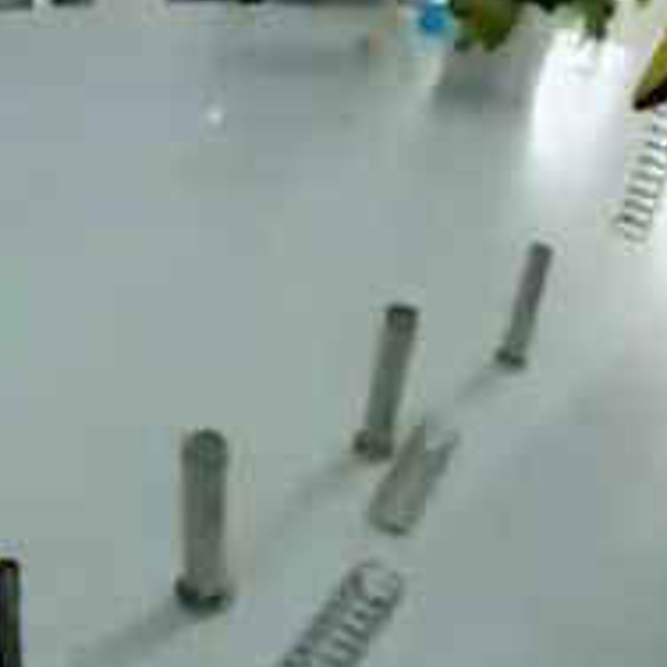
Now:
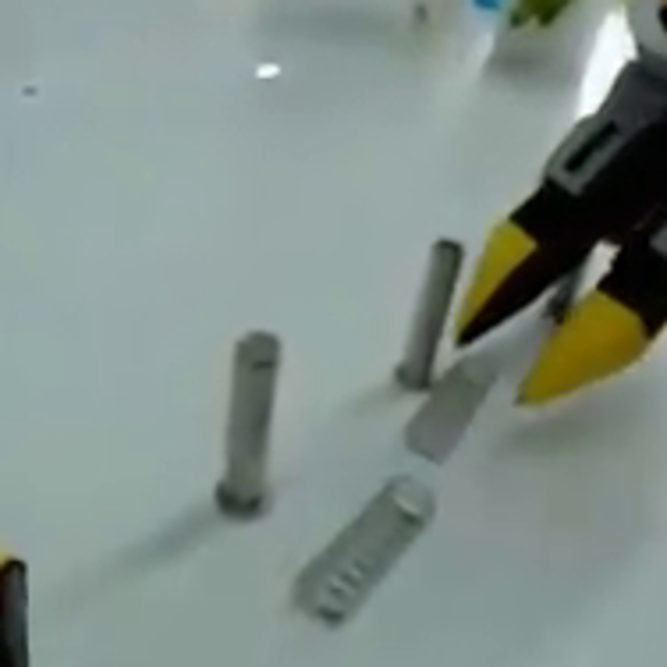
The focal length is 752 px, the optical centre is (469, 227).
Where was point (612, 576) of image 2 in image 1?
[593, 644]
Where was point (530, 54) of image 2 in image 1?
[477, 81]
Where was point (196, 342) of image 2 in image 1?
[150, 412]
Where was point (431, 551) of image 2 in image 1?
[404, 629]
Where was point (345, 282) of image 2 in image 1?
[298, 343]
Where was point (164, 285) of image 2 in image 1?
[111, 359]
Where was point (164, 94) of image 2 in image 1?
[106, 146]
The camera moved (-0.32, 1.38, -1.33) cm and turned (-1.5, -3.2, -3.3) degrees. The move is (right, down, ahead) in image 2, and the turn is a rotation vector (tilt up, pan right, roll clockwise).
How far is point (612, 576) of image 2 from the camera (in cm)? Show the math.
In image 1: (593, 644)
Lens distortion: too large to triangulate
Depth ≈ 21.4 cm
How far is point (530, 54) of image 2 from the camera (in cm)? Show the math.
In image 1: (477, 81)
Lens distortion: small
With the camera's turn undone = (477, 81) rotated by (1.5, 3.2, 3.3) degrees = (528, 62)
Disparity in y = 62 - 54 = 8 px, too small to triangulate
Depth ≈ 91.5 cm
